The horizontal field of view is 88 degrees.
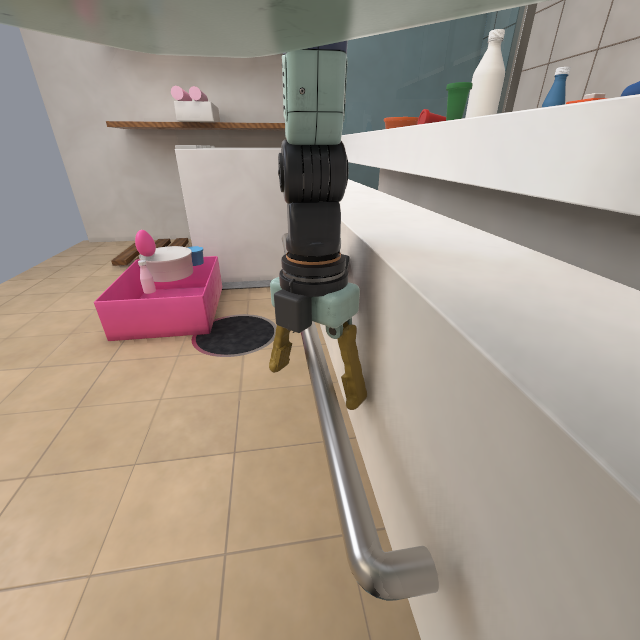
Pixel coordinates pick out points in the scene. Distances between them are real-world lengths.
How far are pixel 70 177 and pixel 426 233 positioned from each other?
12.585ft

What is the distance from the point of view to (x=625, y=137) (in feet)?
0.82

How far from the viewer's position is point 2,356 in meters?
1.53

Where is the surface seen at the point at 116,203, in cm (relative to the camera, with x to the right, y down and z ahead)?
(-198.9, -113.9, 321.7)

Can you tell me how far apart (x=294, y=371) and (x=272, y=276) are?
109.9cm

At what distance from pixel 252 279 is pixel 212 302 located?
0.56 m

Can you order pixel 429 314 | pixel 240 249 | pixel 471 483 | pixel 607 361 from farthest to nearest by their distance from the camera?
pixel 240 249, pixel 429 314, pixel 471 483, pixel 607 361

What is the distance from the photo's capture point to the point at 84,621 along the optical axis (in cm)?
67.8

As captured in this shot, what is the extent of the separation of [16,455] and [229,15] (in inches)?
56.22

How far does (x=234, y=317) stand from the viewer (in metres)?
1.88

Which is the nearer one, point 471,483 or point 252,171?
point 471,483

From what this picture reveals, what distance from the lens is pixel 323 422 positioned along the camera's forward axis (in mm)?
282

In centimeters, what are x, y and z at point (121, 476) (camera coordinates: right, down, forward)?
(-58.8, 46.4, 97.5)

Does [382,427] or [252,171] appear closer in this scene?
[382,427]

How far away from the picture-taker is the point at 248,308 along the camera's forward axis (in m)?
1.99

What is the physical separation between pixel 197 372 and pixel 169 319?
0.38 metres

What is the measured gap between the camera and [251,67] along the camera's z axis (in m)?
2.89

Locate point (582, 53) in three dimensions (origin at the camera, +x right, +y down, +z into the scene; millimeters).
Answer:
(1700, -1726, 2131)

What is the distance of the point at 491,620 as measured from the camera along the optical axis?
164mm

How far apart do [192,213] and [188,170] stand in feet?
0.82

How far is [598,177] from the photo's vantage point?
0.895 feet

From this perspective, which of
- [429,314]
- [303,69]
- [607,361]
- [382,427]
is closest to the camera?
[607,361]

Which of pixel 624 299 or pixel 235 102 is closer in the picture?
pixel 624 299
